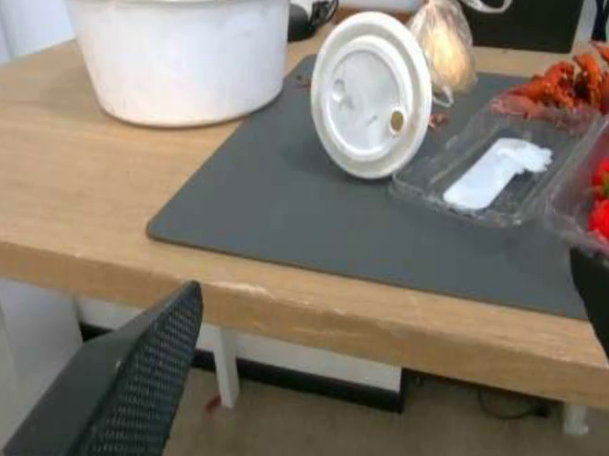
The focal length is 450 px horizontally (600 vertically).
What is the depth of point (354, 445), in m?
1.129
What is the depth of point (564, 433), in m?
1.178
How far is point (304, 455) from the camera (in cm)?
110.4
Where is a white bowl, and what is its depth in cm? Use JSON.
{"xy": [180, 34], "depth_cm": 36.7}
